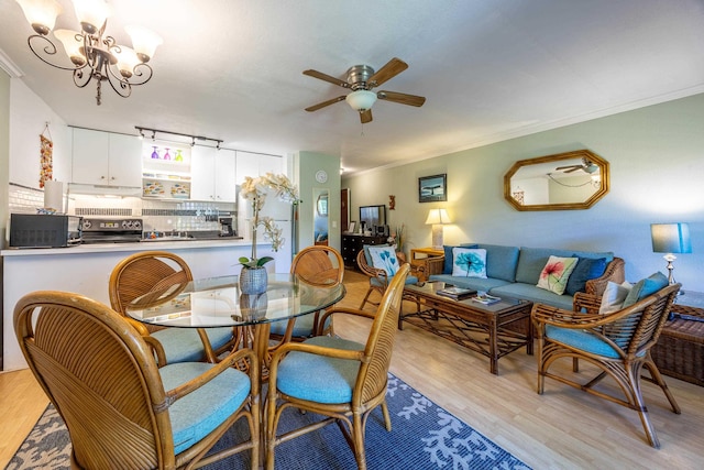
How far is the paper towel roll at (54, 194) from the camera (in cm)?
268.6
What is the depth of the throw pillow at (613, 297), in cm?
186.1
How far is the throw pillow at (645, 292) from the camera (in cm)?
158.6
